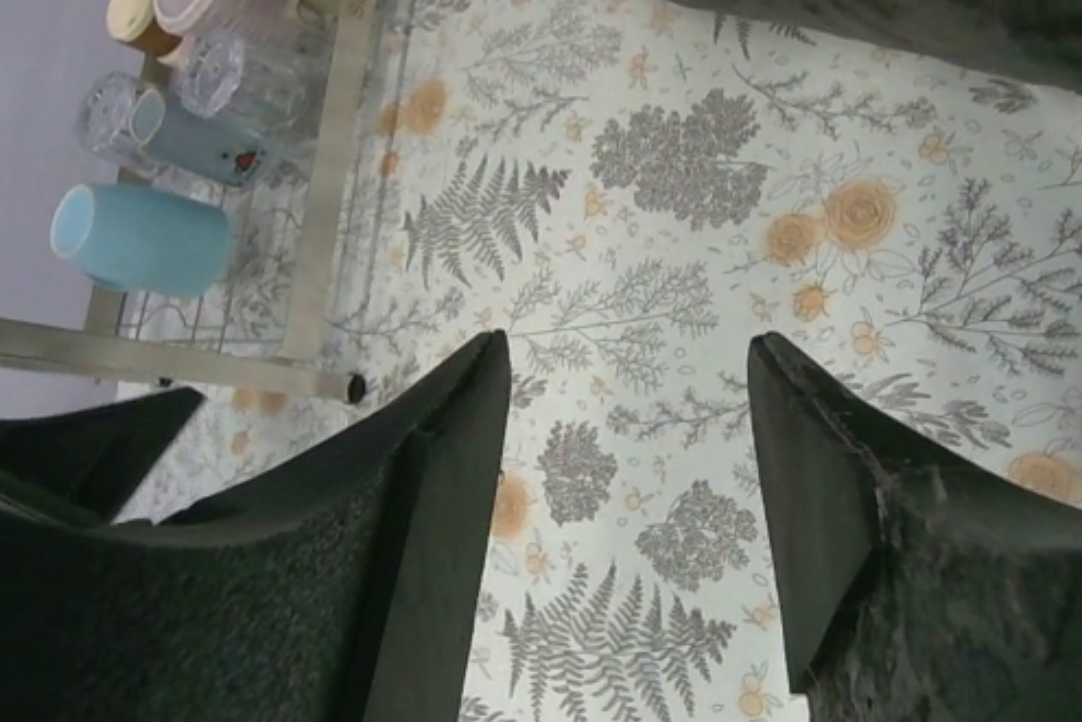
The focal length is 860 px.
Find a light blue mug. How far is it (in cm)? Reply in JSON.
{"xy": [136, 237], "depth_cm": 63.2}
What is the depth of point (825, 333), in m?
0.462
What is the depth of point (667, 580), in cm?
47.8
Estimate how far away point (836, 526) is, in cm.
8.5
